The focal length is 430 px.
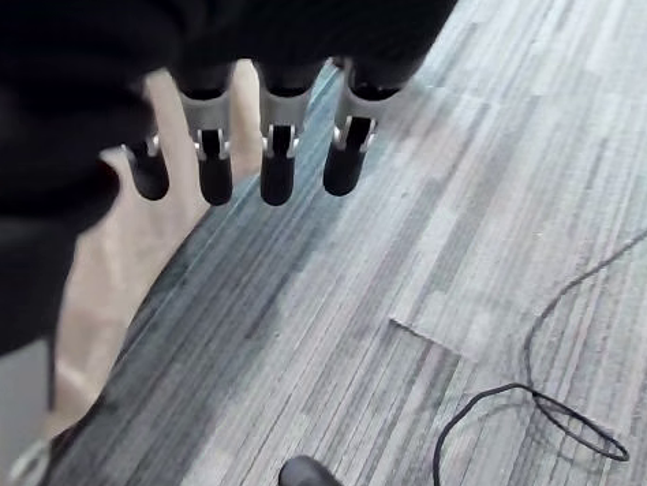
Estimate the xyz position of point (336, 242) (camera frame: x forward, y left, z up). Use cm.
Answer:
(69.2, -1.9, 0.0)

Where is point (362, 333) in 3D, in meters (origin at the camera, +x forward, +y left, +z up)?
(0.618, -0.056, -0.132)

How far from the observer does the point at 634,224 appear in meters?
0.708

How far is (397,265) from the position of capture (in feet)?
2.209

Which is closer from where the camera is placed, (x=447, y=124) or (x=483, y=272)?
(x=483, y=272)

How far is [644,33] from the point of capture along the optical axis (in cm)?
89.8

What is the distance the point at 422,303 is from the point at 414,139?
0.993 feet

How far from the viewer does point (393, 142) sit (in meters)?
0.784

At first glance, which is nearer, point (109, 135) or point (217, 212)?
point (109, 135)

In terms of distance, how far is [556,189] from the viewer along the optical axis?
73.8cm

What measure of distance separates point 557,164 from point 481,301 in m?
0.279

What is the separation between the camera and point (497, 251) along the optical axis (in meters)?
0.685

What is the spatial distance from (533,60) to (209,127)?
0.857 meters

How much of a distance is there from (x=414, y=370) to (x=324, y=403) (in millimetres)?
132

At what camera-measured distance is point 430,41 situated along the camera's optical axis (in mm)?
94

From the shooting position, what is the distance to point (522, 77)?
0.849 m

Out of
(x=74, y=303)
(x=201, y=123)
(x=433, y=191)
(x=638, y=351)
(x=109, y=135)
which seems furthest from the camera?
(x=433, y=191)

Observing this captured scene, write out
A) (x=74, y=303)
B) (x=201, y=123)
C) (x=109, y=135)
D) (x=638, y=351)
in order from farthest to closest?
(x=638, y=351) → (x=74, y=303) → (x=201, y=123) → (x=109, y=135)

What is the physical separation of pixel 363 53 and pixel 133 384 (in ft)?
1.969

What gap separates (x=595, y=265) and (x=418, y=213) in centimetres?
25.8

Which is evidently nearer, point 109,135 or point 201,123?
point 109,135

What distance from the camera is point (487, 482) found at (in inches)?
20.81

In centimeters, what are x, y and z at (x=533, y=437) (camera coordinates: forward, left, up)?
(55.6, -26.3, -24.8)
